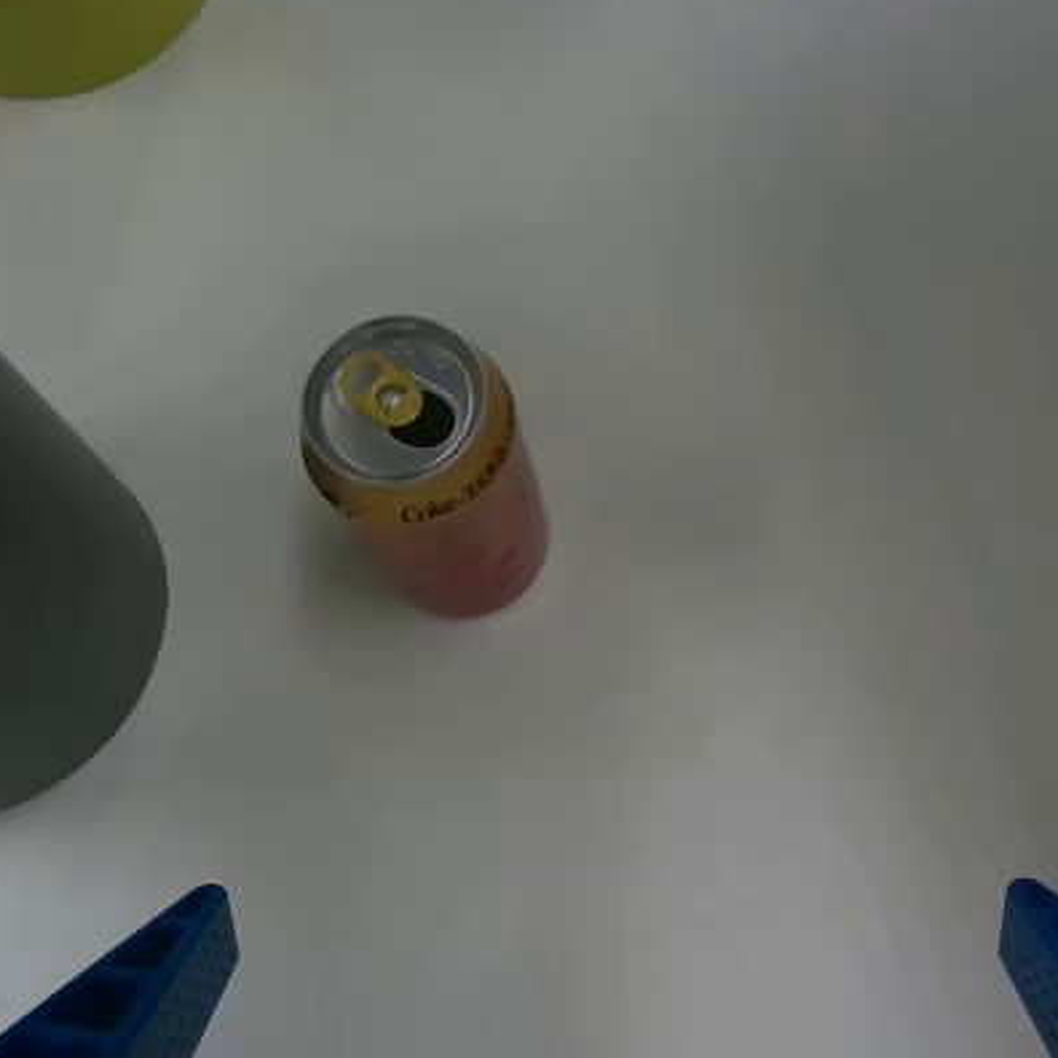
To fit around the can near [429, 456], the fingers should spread 6.0cm.
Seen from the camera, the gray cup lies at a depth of 34.9cm.
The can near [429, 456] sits 30.0cm from the camera.
